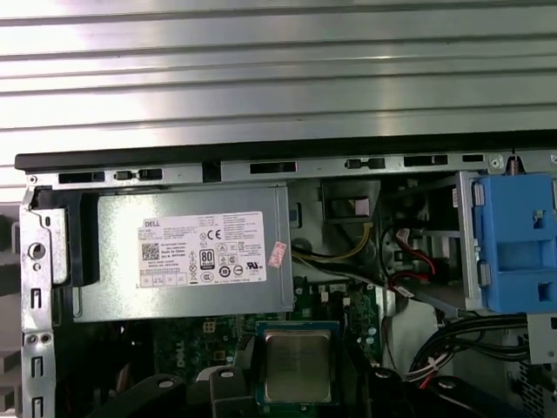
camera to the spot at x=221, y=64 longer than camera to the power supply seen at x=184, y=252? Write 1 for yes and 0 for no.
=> 1
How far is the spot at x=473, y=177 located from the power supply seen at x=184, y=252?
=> Best guess: 0.185 meters.
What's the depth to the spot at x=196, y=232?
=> 0.210 meters from the camera.
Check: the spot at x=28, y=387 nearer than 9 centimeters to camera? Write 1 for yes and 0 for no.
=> 0
